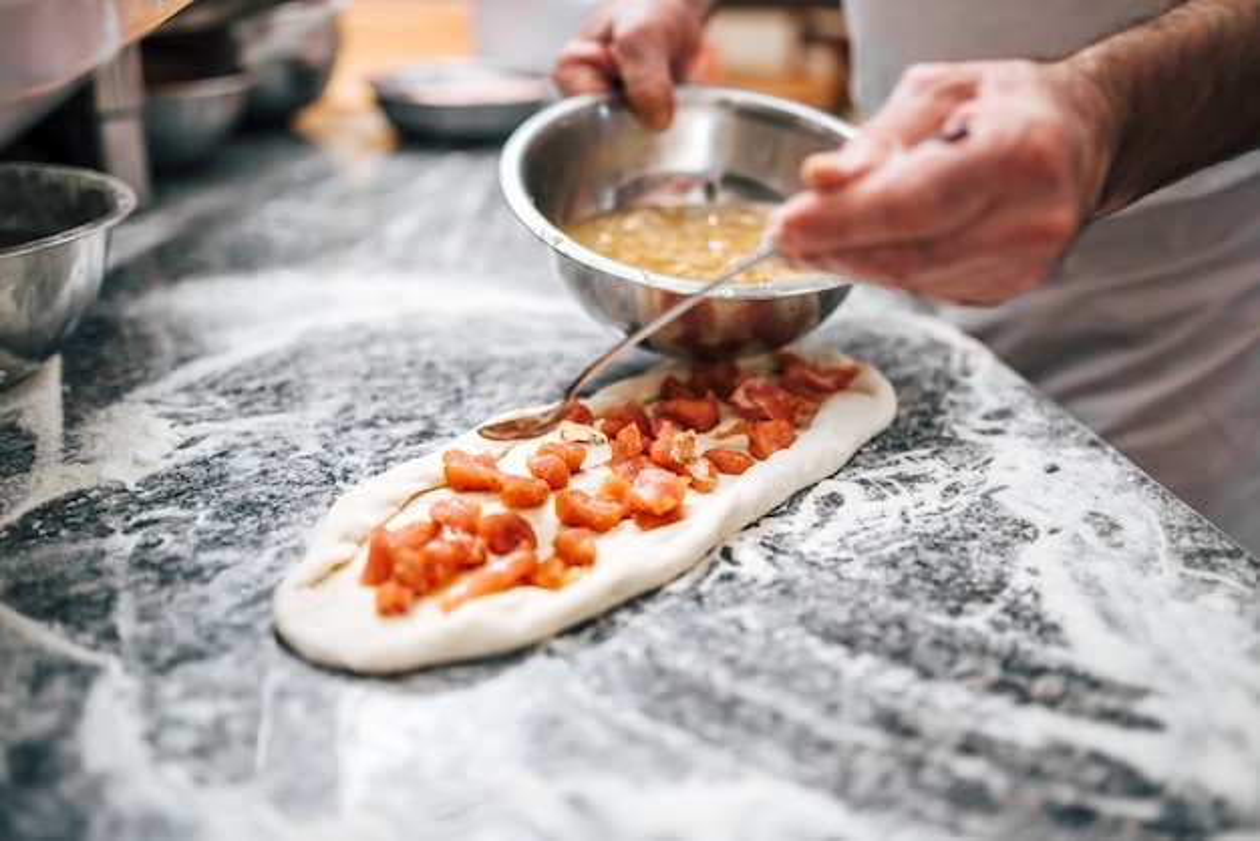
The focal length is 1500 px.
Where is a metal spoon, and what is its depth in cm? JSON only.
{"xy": [570, 393], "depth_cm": 72.7}
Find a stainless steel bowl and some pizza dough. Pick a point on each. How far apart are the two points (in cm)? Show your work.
Stainless steel bowl: at (673, 172), depth ≈ 86.6 cm
Pizza dough: at (540, 614), depth ≈ 59.4 cm
Offset across the image ≈ 22.8 cm
Depth offset = 86.6 - 59.4 = 27.2 cm
Distance = √(offset across the image² + depth offset²) = √(22.8² + 27.2²) = 35.5 cm
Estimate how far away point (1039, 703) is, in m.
0.58
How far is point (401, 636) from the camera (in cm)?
58.1
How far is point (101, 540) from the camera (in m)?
0.64
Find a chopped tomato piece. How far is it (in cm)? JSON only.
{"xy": [492, 578], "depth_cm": 60.8}
